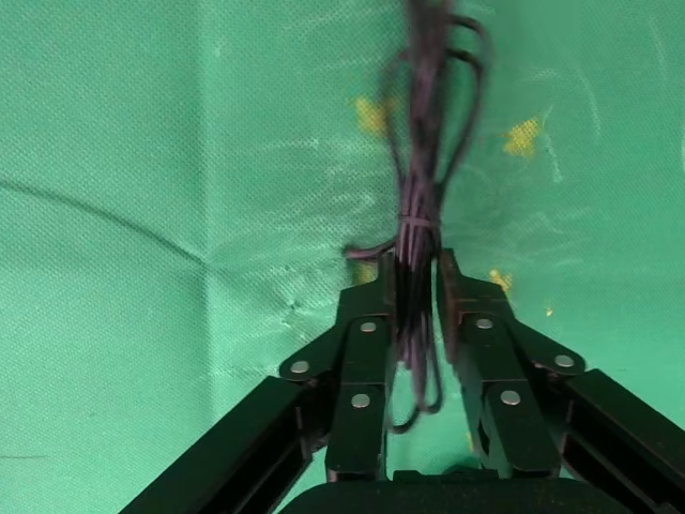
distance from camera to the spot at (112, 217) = 15.7 cm
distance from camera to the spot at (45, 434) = 17.9 cm
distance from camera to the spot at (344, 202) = 16.3 cm
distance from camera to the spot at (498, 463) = 7.7 cm
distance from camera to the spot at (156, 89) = 14.6 cm
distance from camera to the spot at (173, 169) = 15.4 cm
